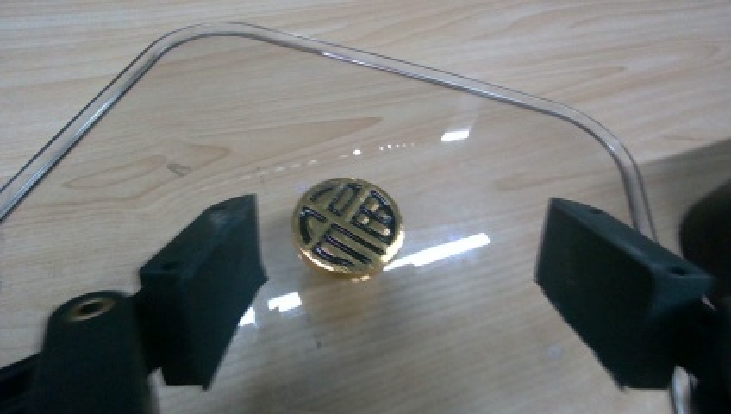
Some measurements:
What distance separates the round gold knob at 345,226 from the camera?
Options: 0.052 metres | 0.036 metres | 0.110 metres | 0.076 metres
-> 0.110 metres
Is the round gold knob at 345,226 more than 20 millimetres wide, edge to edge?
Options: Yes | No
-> Yes
